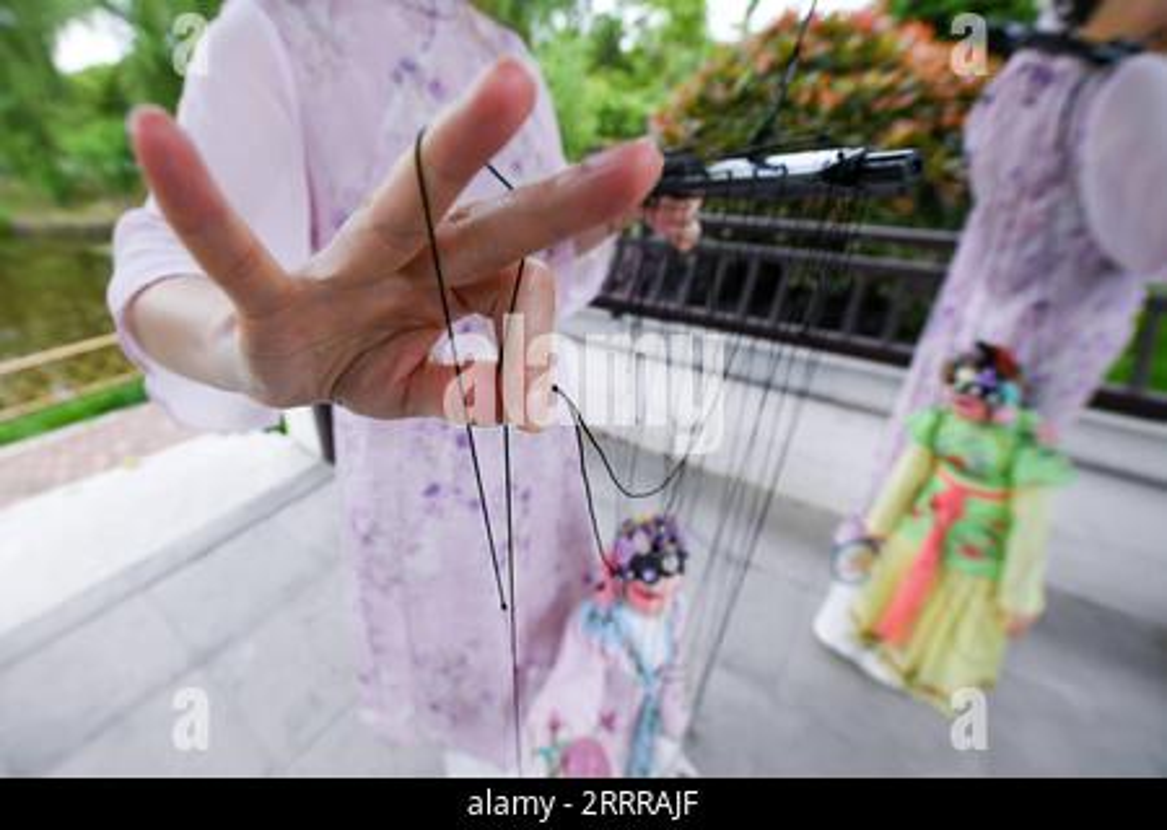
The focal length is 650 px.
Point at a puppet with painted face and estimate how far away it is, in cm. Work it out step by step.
Location: (960, 535)
Edge pixels: (924, 699), (1002, 348)
Size in the image = sqrt((1002 - 924)**2 + (699 - 348)**2) = 360 px
Real size ~ 50.0 cm
Depth = focal length * real size / size in the image = 650 * 50.0 / 360 = 90.3 cm
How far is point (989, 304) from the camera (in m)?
0.90
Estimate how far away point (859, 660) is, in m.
1.08
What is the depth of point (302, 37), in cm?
44.4
